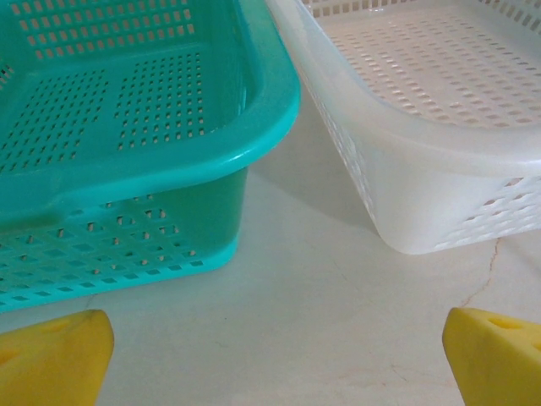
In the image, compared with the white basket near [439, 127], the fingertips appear lower.
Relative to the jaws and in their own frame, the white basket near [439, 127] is 4 centimetres right, 5 centimetres up and 1 centimetre forward.
